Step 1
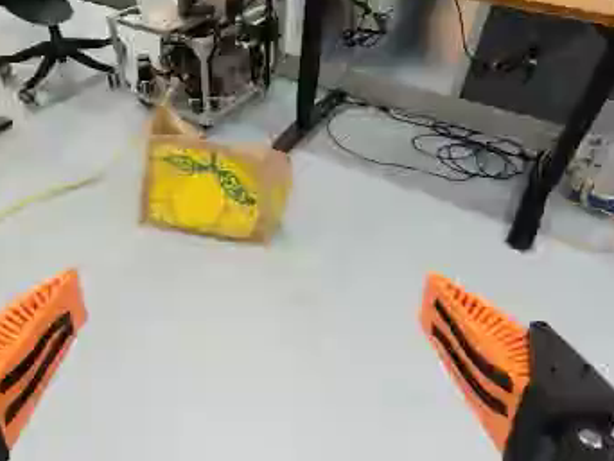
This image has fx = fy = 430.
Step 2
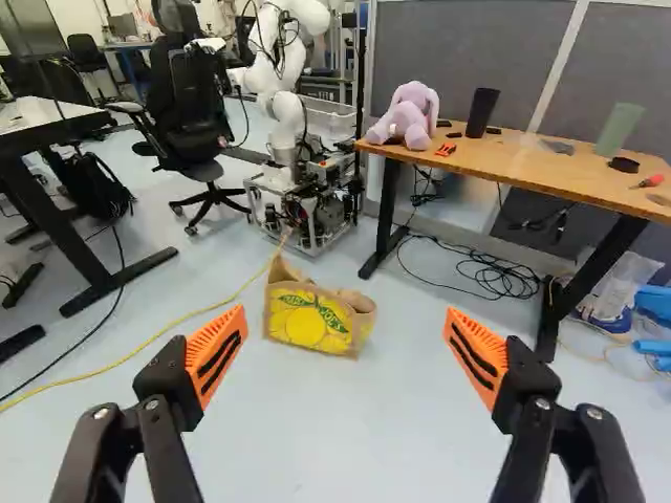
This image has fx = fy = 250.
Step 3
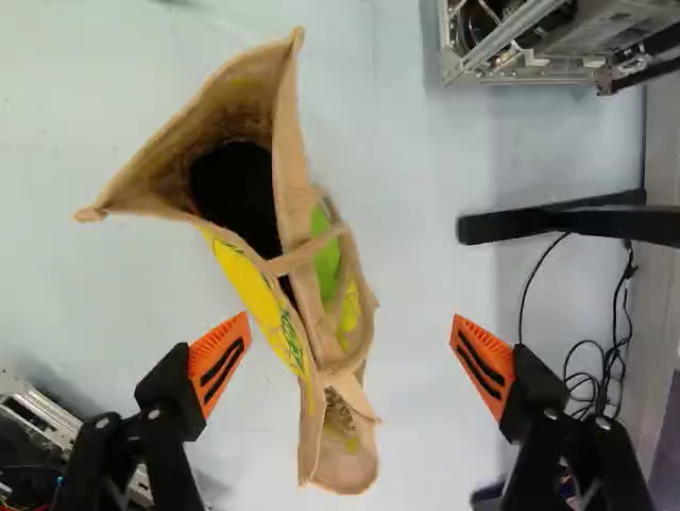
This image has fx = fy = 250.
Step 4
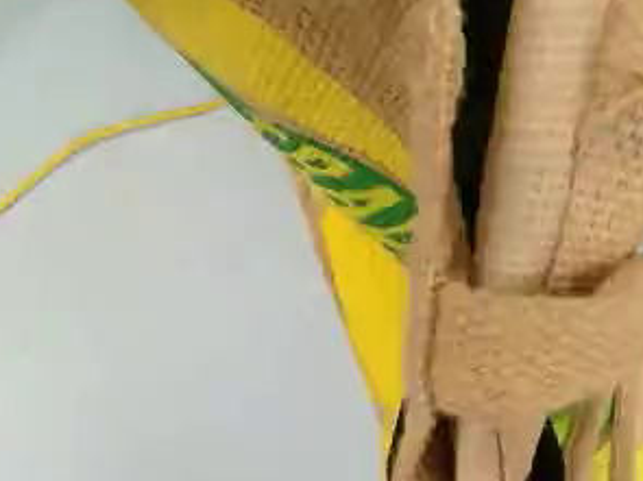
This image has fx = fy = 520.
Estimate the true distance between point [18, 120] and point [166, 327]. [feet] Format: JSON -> {"answer_ft": 1.3}
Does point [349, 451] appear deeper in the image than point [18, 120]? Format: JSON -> {"answer": false}
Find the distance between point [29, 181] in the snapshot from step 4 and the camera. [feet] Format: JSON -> {"answer_ft": 3.2}
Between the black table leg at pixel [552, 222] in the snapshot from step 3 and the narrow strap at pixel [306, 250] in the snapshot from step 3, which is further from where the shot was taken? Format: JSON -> {"answer": "black table leg"}
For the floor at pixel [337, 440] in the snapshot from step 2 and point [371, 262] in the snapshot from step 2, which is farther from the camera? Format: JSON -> {"answer": "point [371, 262] in the snapshot from step 2"}
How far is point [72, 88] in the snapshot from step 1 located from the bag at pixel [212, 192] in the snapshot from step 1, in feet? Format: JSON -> {"answer_ft": 4.0}
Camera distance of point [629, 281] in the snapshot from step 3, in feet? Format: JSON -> {"answer_ft": 2.5}
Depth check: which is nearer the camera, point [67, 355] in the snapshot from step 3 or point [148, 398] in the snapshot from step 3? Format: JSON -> {"answer": "point [148, 398] in the snapshot from step 3"}
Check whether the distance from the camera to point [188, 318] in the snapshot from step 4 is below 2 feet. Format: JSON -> {"answer": false}
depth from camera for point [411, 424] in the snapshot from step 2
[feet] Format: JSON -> {"answer_ft": 2.8}
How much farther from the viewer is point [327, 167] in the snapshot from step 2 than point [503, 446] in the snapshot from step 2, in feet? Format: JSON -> {"answer_ft": 1.5}
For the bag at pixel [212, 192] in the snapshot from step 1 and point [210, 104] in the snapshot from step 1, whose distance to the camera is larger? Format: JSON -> {"answer": "point [210, 104] in the snapshot from step 1"}
